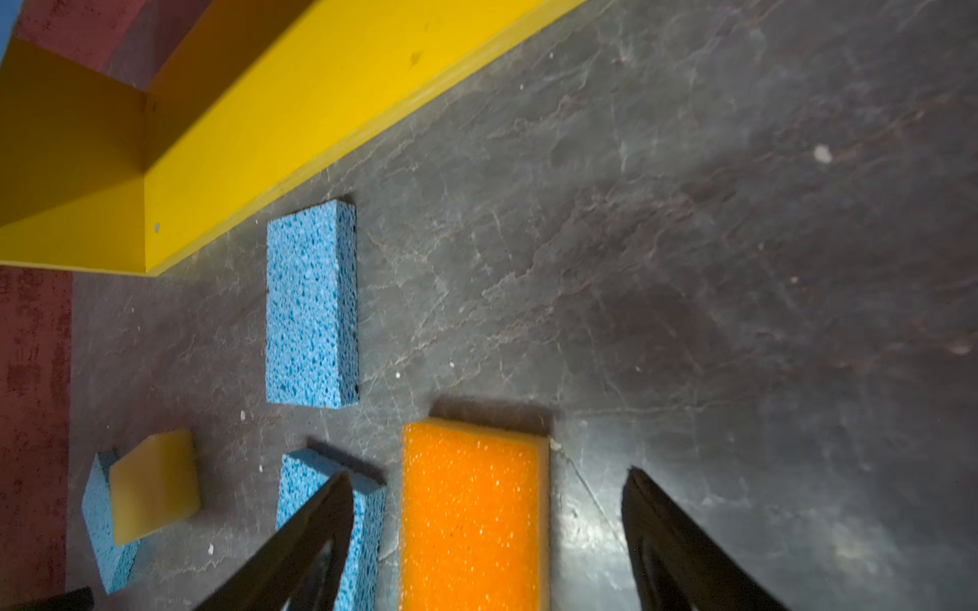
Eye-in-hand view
To bring the blue sponge seen at (310, 308) to the middle of the view, should the viewport pan right or left? Format: JSON
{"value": "left"}
If the arm drove the camera straight at either of the orange sponge seen at (477, 472) or the blue sponge seen at (310, 308) at the same speed, which would leave more time to stop before impact? Format: JSON
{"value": "the blue sponge"}
If the gripper must move away from the yellow sponge seen at (154, 493), should it shift right or left in this view? Format: JSON
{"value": "right"}
If this photo were flipped vertically, which side of the blue sponge seen at (310, 308) would the yellow sponge seen at (154, 493) appear on, right or left? Format: JSON
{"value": "left"}
